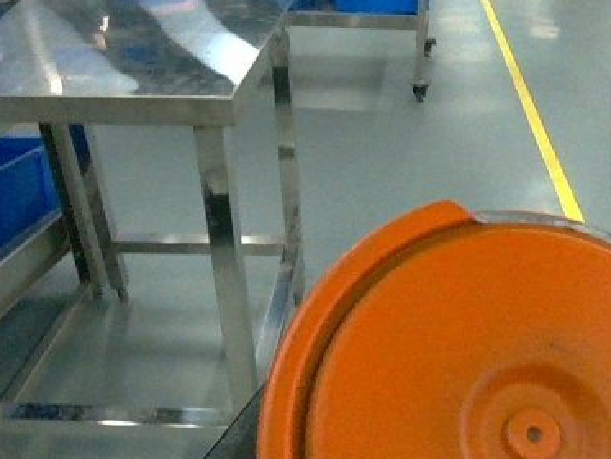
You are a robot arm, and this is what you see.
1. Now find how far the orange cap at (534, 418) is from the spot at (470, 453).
8 mm
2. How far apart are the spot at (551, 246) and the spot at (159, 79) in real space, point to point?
894 mm
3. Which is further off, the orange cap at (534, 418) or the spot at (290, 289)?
the spot at (290, 289)
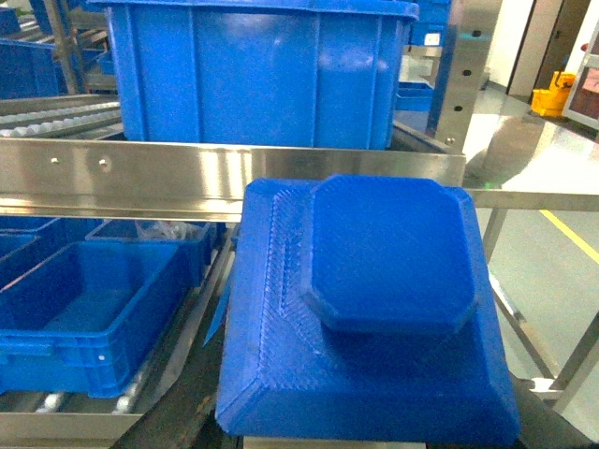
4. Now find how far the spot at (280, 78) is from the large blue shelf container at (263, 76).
19 mm
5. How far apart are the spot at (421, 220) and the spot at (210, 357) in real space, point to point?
45 mm
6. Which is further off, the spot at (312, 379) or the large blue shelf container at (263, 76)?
the large blue shelf container at (263, 76)
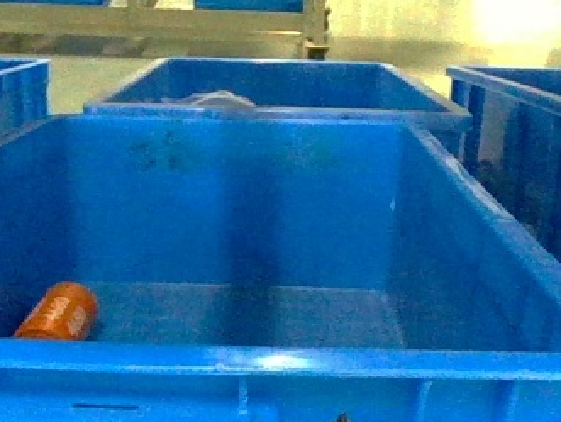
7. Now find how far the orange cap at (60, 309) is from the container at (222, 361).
334 mm
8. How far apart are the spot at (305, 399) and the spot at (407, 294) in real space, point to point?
347 mm
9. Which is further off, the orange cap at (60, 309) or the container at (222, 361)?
the orange cap
